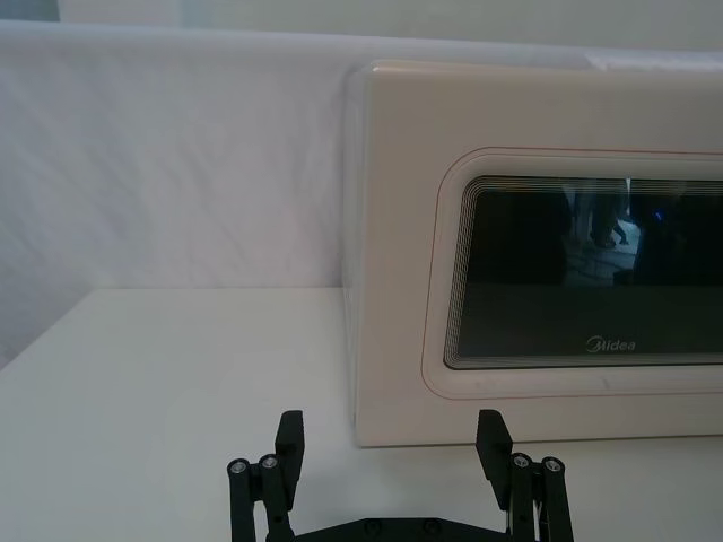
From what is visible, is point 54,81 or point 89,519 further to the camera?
point 54,81

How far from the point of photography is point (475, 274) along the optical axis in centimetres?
25.9

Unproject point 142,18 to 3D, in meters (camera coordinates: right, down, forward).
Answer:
(-0.274, -0.311, 0.547)

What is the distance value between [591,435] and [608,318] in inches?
3.98

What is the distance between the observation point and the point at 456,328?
0.272 meters

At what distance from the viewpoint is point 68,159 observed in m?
0.495

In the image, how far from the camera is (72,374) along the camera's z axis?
0.397 metres

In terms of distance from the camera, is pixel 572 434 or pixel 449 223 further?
pixel 572 434

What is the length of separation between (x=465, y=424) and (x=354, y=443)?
0.296 feet

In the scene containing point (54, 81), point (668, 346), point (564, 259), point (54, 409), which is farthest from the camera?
point (54, 81)

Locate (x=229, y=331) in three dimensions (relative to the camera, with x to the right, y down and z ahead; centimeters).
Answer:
(-14.4, 6.4, 47.8)

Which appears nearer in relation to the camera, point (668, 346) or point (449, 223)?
point (449, 223)

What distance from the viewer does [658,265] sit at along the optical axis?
27.2 centimetres

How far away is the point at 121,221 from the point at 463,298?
44.3cm

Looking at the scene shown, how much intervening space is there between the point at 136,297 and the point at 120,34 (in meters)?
0.287

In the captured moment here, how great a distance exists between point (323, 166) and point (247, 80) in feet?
0.398

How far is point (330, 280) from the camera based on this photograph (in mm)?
582

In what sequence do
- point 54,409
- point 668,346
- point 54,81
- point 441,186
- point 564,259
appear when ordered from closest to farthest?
point 441,186 < point 564,259 < point 668,346 < point 54,409 < point 54,81

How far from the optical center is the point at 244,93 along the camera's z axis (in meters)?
0.482

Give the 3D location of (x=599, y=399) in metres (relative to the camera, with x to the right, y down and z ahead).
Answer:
(0.163, 0.089, 0.310)

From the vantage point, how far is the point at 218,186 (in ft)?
1.711

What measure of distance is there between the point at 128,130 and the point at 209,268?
0.180 meters

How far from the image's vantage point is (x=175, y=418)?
357mm
